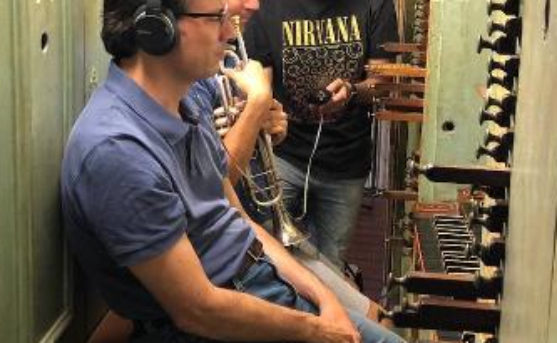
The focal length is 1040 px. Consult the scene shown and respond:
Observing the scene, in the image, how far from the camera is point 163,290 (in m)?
2.14

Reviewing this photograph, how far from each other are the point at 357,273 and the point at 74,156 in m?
2.25

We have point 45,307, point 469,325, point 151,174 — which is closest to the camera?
point 469,325

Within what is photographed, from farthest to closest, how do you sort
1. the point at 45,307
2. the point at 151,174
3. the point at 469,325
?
1. the point at 45,307
2. the point at 151,174
3. the point at 469,325

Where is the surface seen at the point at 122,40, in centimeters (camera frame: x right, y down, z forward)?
(-35, -29, 234)

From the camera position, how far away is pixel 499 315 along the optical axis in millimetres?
1287

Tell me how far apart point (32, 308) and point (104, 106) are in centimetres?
51

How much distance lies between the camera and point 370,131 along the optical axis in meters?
4.00

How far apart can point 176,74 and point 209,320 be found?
0.57m

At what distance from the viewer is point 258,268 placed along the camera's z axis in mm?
2515

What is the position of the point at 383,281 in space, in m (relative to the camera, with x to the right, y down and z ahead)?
(0.48, 0.50, 4.76)

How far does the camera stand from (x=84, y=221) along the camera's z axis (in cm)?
225

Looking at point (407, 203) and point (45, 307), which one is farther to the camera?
point (407, 203)

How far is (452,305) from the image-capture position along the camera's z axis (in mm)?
1282

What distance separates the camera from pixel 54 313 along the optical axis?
2567mm

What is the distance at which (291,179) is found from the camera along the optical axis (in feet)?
12.8

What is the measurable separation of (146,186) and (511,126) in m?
0.88

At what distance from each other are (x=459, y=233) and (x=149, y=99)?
2.66ft

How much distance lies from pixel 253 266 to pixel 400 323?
1.22 meters

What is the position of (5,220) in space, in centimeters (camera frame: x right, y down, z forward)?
(-59, 10, 222)

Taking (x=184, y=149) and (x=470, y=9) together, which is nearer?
(x=184, y=149)

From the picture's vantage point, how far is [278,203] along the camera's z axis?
326 centimetres
